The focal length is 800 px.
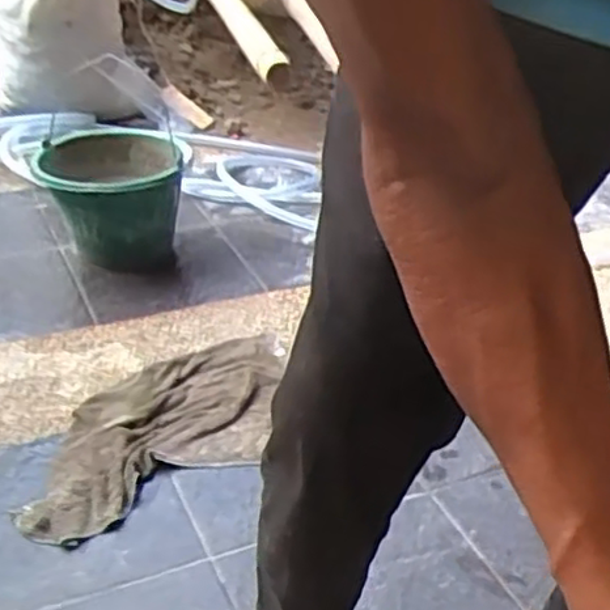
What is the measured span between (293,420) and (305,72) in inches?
79.98

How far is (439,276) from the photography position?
0.331 m

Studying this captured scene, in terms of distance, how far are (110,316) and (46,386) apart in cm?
21.0

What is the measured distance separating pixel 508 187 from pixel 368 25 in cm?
8.4

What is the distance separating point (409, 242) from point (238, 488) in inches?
28.09

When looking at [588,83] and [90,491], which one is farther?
[90,491]

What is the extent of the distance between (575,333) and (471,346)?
0.147 feet

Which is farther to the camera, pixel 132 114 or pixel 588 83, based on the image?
pixel 132 114

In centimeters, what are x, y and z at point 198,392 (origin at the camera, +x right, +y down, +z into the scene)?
(-15.5, 13.1, 117.7)

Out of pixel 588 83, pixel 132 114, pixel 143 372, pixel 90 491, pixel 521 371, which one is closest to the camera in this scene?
pixel 521 371

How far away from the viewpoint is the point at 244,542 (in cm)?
91.4

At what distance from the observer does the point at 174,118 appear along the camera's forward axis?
212.0 centimetres

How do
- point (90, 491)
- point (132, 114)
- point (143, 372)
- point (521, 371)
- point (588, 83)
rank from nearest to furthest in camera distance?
point (521, 371), point (588, 83), point (90, 491), point (143, 372), point (132, 114)

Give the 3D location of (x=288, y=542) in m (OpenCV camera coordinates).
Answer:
(-0.011, 0.156, 0.506)

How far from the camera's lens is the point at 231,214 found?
68.23 inches

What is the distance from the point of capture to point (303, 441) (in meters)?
0.460

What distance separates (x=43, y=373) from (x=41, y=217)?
1.813 ft

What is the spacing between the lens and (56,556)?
2.910 ft

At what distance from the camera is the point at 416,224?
12.97 inches

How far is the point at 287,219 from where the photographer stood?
5.614ft

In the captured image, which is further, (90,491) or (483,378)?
(90,491)

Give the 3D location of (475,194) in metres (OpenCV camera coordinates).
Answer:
(0.068, -0.041, 0.328)

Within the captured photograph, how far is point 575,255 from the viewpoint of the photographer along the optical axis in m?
0.347
